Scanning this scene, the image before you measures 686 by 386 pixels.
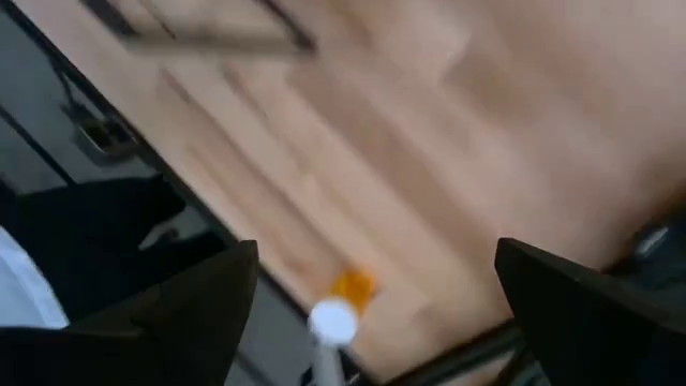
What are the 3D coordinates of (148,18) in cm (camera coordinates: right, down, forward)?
(-21.2, -18.3, 36.2)

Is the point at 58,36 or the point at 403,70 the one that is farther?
the point at 58,36

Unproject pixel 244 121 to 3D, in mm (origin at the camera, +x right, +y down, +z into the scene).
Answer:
(-108, -74, 358)

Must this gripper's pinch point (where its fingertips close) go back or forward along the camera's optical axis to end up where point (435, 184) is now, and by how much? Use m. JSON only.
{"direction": "forward", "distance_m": 0.196}

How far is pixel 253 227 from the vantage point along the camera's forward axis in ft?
1.305

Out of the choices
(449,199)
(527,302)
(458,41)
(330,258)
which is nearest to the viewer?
(527,302)

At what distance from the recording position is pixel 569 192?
0.277 meters

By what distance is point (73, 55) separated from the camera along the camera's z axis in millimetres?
422

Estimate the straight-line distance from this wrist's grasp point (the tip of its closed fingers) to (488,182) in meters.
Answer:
0.213

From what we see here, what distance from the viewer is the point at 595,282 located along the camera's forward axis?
7.5 centimetres

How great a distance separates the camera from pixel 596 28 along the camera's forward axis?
9.19 inches

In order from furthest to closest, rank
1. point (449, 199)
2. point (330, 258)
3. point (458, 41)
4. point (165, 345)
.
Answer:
point (330, 258) > point (449, 199) > point (458, 41) > point (165, 345)

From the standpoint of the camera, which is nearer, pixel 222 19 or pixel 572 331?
pixel 572 331

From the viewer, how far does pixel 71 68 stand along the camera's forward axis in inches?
17.01

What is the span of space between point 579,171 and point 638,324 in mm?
250

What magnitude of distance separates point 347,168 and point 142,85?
26.4 cm

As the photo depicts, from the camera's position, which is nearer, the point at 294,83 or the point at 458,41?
the point at 458,41

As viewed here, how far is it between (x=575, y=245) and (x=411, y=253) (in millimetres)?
138

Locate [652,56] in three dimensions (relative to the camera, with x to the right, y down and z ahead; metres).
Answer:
(0.203, -0.092, 0.231)

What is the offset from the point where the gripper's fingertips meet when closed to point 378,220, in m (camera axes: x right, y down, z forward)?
(0.017, 0.008, 0.227)

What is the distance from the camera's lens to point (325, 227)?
1.188ft

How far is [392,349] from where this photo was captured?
38.2cm

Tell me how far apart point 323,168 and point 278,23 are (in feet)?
0.453

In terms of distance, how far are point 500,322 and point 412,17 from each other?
27.9cm

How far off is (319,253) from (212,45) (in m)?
0.238

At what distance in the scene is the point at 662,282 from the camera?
0.802 ft

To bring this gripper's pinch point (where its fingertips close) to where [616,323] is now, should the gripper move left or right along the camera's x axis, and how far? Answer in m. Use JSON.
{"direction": "right", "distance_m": 0.039}
